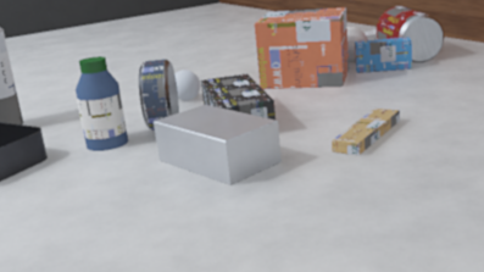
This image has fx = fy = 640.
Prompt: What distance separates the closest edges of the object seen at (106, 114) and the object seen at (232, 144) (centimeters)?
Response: 7.9

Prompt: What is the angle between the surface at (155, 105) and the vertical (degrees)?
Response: 2

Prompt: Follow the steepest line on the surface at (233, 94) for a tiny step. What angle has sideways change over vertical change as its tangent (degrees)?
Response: 90

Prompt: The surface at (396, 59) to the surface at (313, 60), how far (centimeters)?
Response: 14.1

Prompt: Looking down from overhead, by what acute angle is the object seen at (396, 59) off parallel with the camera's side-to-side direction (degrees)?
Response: 5

